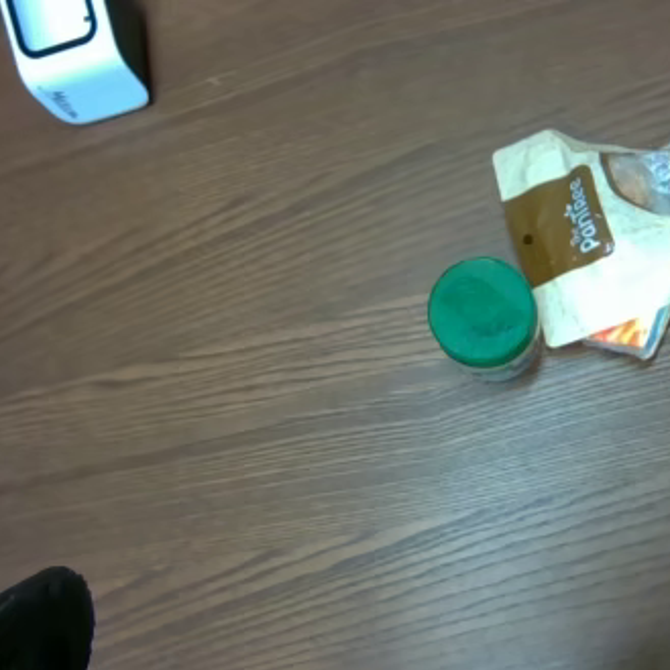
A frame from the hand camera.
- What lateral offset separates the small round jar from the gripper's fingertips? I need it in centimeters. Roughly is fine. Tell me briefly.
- Looks like 3 cm to the right.
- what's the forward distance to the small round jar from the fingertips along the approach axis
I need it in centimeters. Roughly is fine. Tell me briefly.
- Approximately 30 cm.
